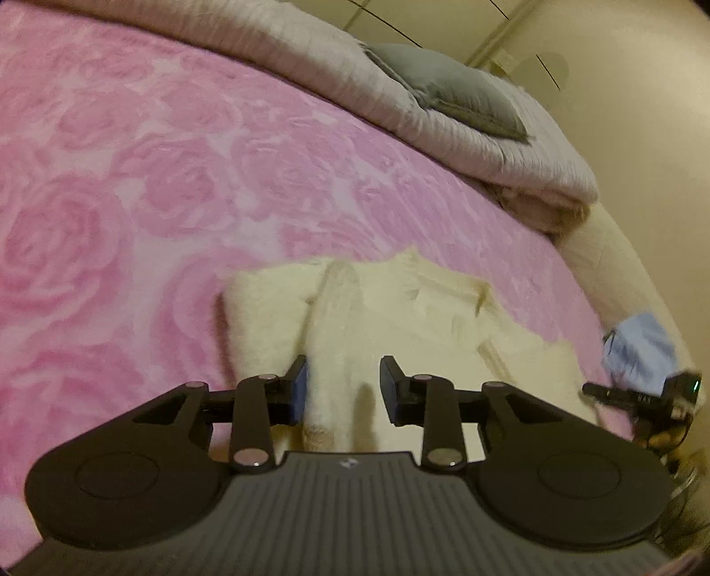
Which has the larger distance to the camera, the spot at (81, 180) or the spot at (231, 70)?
The spot at (231, 70)
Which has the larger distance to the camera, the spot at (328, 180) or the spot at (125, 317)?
The spot at (328, 180)
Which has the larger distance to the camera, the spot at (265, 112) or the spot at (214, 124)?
The spot at (265, 112)
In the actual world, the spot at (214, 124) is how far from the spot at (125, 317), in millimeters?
About 241 mm
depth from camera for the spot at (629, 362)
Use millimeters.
About 651 mm
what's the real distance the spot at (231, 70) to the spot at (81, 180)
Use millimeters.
About 343 mm
